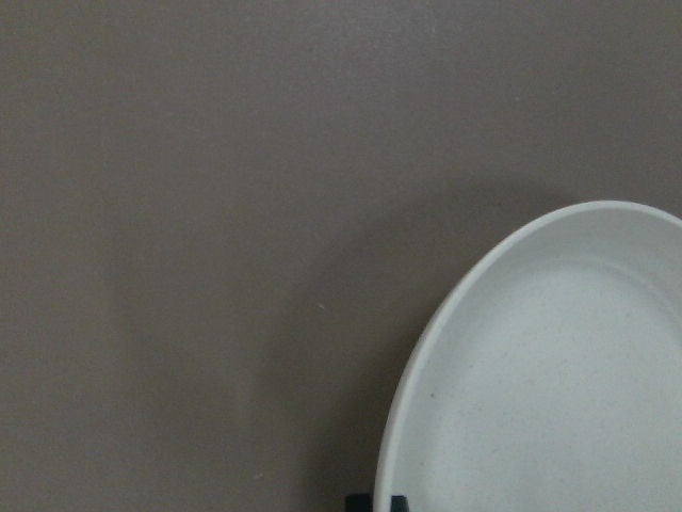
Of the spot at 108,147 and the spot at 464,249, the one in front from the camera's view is the spot at 108,147.
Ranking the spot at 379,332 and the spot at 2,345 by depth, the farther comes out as the spot at 379,332.
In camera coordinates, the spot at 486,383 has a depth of 17.6 centimetres.
